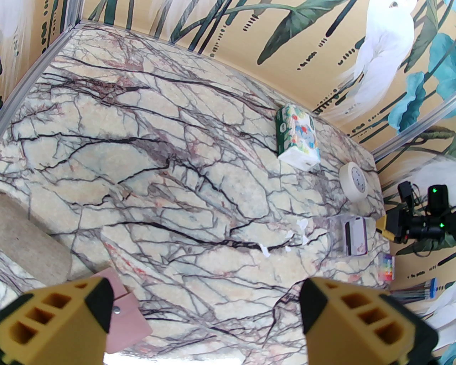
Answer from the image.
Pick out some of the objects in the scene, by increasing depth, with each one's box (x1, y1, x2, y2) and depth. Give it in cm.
pink leather pouch: [93, 268, 152, 354]; 24.0 cm
white paper scrap: [297, 218, 309, 230]; 46.3 cm
green white tissue box: [275, 104, 320, 171]; 46.3 cm
clear plastic box: [328, 214, 367, 258]; 48.5 cm
colorful small box: [379, 253, 395, 282]; 53.9 cm

